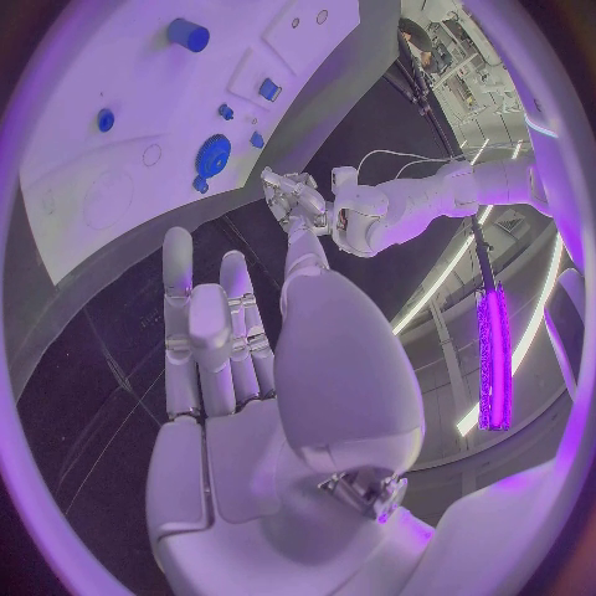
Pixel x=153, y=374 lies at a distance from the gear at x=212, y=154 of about 69.0cm.
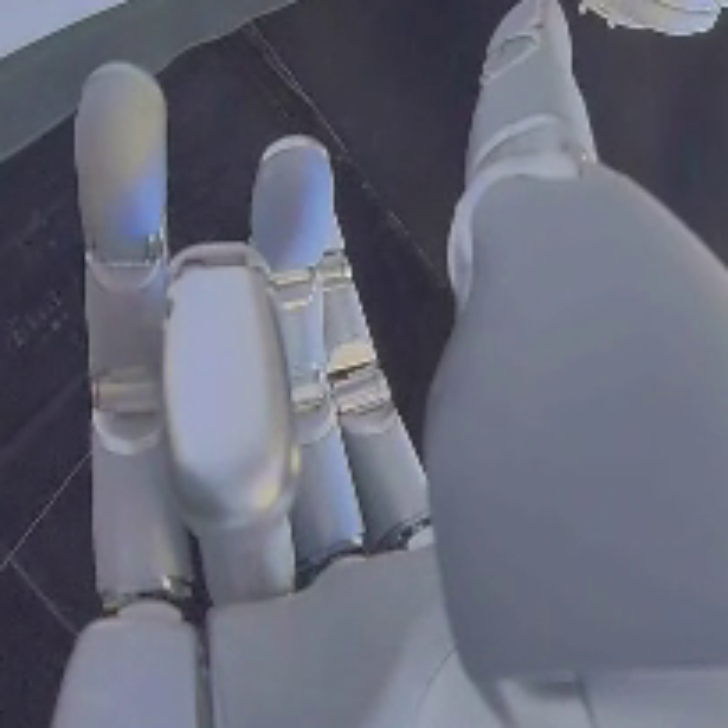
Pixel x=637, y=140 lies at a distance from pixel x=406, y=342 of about 66.3cm.
